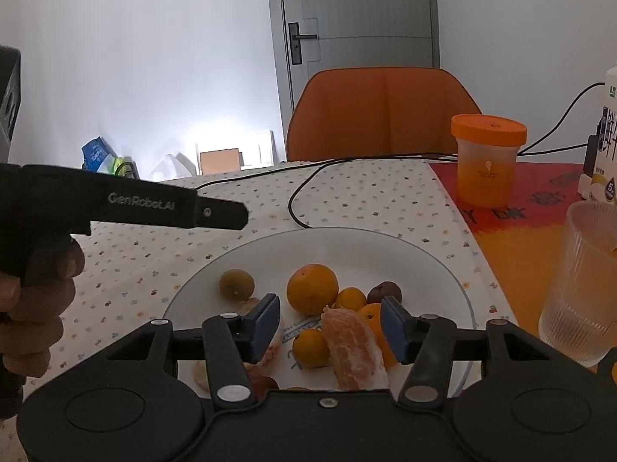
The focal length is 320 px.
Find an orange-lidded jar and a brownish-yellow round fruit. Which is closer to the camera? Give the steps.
Orange-lidded jar: pixel (489, 142), depth ≈ 32.6 cm
Brownish-yellow round fruit: pixel (313, 285), depth ≈ 22.1 cm
Comparison: 22.1 < 32.6
Answer: brownish-yellow round fruit
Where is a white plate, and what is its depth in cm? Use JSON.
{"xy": [363, 258], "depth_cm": 26.1}
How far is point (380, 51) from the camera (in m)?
1.487
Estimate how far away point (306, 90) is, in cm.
69.2
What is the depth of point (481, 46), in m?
1.023
